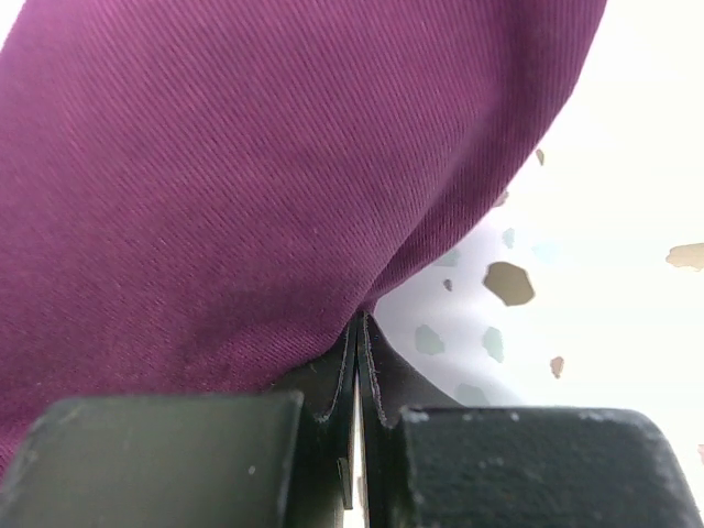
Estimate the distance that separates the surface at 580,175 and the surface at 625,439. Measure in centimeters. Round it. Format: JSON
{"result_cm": 16}

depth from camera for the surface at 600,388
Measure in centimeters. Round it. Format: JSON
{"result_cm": 15}

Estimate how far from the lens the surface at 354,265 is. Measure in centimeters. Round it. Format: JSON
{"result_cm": 9}

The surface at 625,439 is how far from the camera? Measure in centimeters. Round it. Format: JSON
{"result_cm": 3}

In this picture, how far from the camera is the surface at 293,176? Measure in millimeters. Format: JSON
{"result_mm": 78}

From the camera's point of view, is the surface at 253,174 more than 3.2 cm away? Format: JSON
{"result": true}

